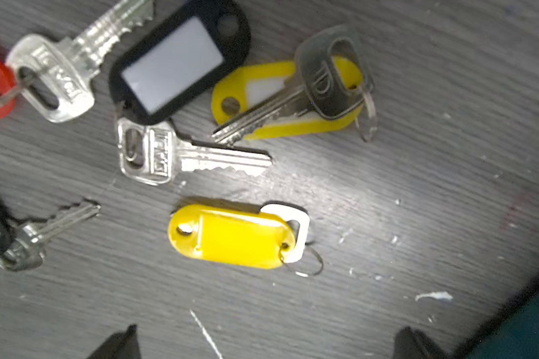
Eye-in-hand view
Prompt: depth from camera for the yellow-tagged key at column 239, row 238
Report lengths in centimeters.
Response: about 12.6 cm

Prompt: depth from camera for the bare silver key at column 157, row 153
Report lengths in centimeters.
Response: about 11.5 cm

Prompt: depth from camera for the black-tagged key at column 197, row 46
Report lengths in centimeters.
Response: about 9.8 cm

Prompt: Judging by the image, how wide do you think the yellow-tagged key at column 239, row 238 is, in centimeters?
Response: about 2.1 cm

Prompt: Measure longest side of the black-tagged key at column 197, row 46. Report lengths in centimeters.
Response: about 4.5 cm

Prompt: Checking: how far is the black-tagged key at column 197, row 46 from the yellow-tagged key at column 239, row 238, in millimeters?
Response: about 66 mm

